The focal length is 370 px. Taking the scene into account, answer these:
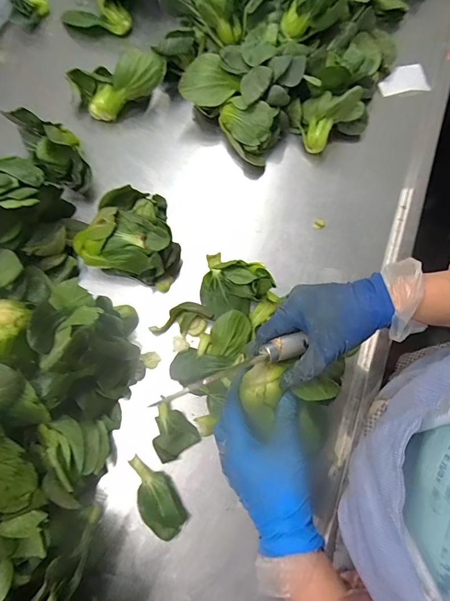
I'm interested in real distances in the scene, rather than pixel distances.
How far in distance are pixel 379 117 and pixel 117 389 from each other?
0.582 metres

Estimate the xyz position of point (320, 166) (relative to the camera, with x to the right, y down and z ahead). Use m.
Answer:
(0.153, -0.213, 0.587)

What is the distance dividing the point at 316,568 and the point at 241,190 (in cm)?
48.0

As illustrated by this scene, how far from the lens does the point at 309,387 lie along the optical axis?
341 mm

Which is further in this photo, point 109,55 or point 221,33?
point 109,55

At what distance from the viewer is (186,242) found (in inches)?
21.77

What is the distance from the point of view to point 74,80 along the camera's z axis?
570 millimetres

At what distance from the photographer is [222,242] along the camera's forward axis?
0.544 m

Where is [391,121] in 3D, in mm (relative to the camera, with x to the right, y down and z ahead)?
(269, -290, 596)

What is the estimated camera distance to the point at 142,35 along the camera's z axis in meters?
0.648

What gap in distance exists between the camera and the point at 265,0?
570 mm

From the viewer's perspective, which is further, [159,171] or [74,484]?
[159,171]

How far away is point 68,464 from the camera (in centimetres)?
39.3

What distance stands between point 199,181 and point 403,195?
314 millimetres

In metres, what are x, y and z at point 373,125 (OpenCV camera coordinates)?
(0.241, -0.282, 0.594)

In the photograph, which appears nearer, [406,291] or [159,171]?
[406,291]

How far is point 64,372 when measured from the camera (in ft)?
1.248

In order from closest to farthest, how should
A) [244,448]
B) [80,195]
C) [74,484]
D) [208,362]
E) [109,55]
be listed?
[244,448] < [74,484] < [208,362] < [80,195] < [109,55]

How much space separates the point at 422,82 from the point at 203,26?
38.4cm

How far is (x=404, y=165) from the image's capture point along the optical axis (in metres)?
0.579

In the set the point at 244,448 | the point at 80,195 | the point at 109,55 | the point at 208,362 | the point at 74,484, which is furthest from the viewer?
the point at 109,55

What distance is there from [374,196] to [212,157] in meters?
0.263

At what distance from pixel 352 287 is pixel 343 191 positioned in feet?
0.990
